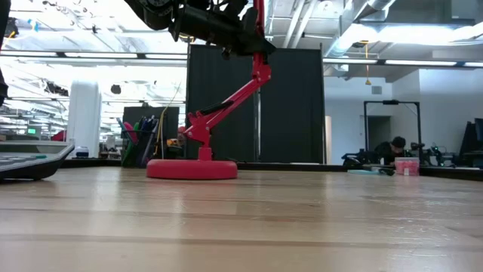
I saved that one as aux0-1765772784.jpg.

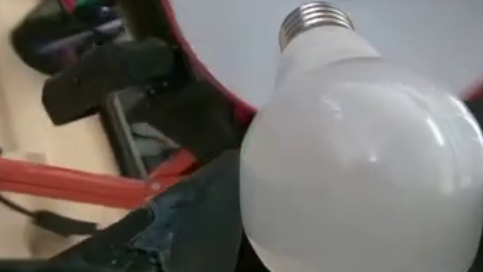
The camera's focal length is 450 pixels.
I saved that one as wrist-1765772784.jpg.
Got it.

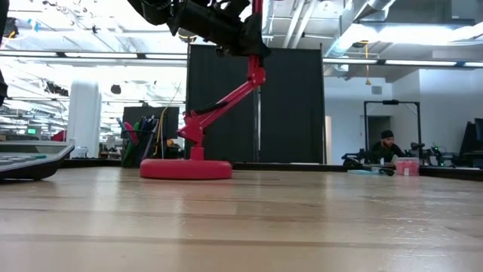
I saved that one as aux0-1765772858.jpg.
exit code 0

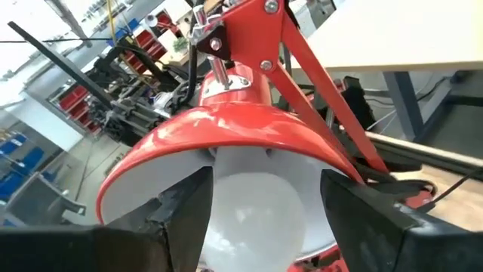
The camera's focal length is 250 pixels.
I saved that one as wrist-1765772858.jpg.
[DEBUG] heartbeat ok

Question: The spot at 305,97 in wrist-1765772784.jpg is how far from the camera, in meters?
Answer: about 0.09 meters

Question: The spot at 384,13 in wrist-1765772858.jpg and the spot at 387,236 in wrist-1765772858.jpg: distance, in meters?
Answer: about 1.29 meters

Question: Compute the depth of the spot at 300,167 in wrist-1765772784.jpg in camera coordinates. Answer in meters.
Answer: about 0.09 meters

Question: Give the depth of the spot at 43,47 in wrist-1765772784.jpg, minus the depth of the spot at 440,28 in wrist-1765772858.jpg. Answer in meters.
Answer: -0.17 meters

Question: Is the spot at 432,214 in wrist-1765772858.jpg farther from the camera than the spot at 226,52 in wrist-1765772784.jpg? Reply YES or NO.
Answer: YES

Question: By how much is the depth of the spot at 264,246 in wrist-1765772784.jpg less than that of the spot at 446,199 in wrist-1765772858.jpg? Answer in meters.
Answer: 0.32 meters

